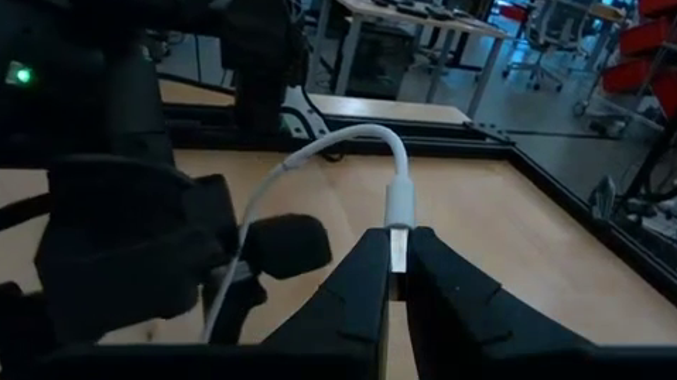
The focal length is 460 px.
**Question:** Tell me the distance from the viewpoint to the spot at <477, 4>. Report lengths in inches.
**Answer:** About 159.0 in.

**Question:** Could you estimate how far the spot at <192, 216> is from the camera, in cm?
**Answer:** About 17.4 cm from the camera.

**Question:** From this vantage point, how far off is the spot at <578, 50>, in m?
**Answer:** 4.498 m, roughly.

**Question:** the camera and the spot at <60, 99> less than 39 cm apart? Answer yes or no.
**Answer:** Yes

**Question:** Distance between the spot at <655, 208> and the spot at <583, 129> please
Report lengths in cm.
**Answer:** Roughly 159.9 cm.

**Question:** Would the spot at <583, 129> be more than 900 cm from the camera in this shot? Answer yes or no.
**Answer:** No

